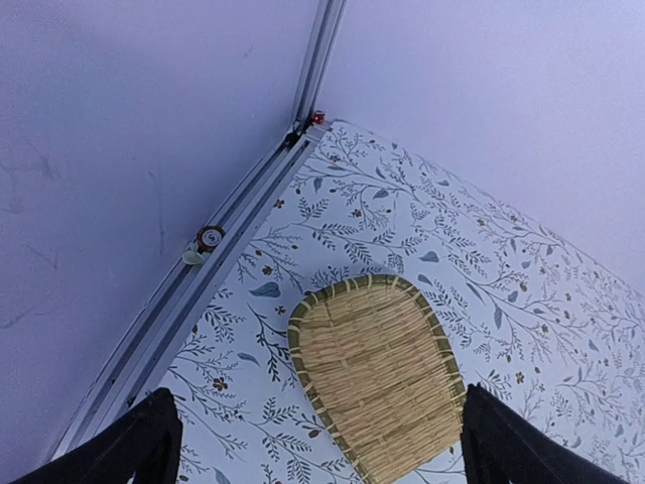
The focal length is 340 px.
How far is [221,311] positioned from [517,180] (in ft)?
1.719

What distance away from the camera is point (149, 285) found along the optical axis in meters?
0.356

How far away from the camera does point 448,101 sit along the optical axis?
0.489m

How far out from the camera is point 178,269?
1.272 ft

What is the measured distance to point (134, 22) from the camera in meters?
0.163

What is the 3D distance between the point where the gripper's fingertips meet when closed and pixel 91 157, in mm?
209

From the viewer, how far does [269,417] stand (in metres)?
0.295

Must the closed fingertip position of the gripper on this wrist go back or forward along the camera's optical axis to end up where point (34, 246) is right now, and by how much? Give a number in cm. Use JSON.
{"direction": "forward", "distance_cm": 7.5}

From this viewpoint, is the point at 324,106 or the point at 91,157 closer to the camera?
the point at 91,157

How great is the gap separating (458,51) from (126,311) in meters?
0.548

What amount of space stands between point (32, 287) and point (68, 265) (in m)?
0.036

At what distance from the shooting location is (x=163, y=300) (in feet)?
1.184

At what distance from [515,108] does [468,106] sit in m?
0.077

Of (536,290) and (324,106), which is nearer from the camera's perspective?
(536,290)

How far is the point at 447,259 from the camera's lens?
0.461m

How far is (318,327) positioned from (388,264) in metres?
0.138

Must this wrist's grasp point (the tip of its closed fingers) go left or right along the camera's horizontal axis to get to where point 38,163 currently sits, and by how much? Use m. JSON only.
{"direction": "left", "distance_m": 0.160}

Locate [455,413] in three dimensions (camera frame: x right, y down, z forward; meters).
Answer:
(0.140, 0.182, 0.306)

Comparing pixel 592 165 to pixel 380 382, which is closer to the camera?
pixel 380 382

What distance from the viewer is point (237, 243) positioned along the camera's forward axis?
1.315ft

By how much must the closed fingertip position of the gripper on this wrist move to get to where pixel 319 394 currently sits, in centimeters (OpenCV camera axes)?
(0.0, 9.2, 19.9)

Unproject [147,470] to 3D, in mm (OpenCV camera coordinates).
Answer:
(-49, 67, 75)

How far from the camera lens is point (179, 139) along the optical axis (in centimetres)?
29.1

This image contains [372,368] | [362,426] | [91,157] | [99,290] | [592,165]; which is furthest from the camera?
[592,165]

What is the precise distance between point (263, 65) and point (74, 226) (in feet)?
0.918

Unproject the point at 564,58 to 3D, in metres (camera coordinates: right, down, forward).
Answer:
(0.351, -0.255, 0.359)

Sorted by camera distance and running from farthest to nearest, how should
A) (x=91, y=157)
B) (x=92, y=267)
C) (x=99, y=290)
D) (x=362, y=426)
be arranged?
(x=362, y=426) → (x=99, y=290) → (x=92, y=267) → (x=91, y=157)
